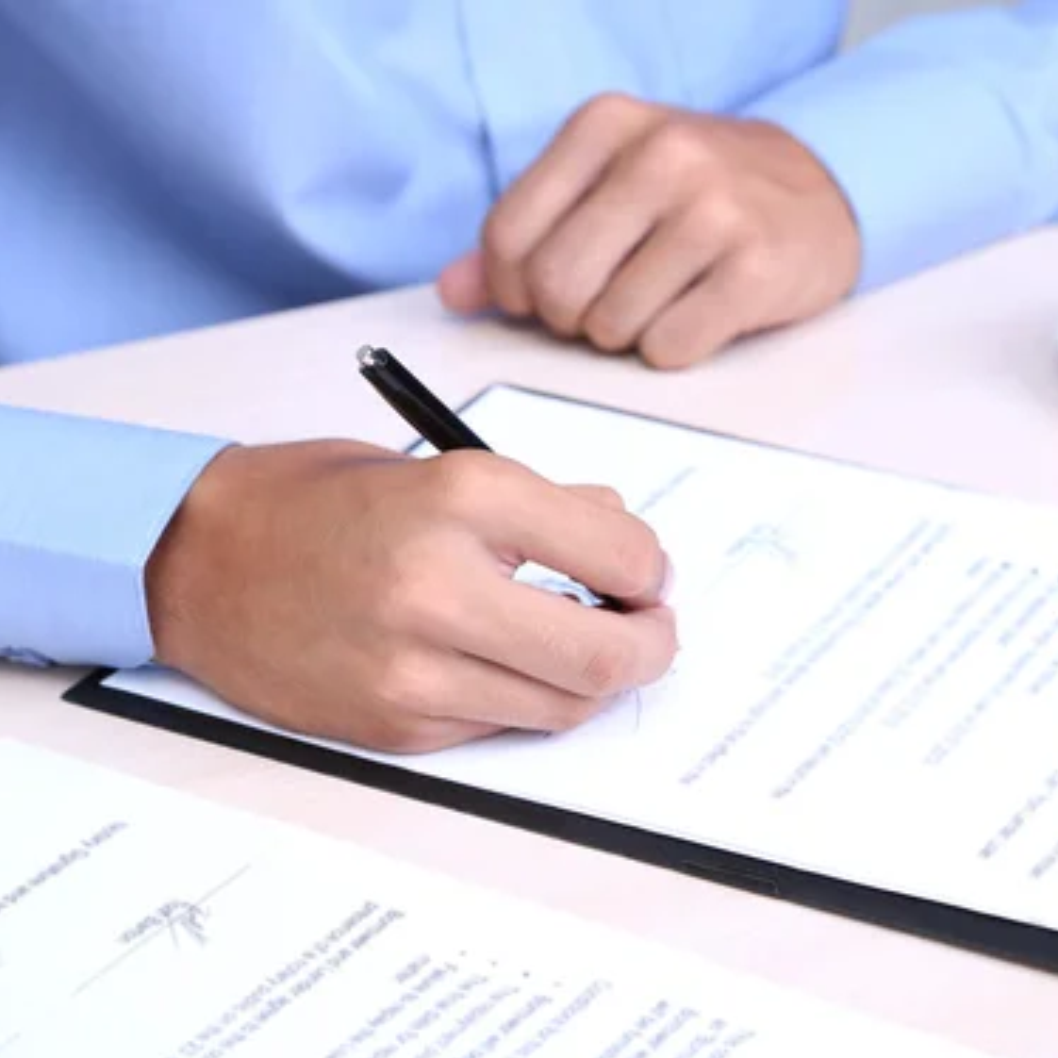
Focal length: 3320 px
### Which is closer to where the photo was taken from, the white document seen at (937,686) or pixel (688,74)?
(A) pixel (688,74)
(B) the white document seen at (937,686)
(B)

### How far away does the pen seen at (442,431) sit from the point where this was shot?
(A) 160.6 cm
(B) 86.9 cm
(B)

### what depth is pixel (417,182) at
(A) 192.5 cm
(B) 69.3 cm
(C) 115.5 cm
(C)

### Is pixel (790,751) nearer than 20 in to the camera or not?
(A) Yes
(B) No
(B)

